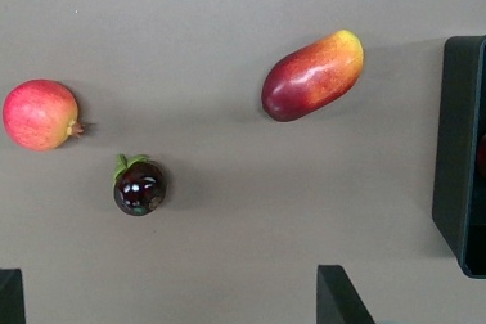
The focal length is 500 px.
Taken left-right from the claw, the small dark fruit is located 6.1 cm left.
The gripper's remaining advance to be level with the small dark fruit is 37.1 cm.
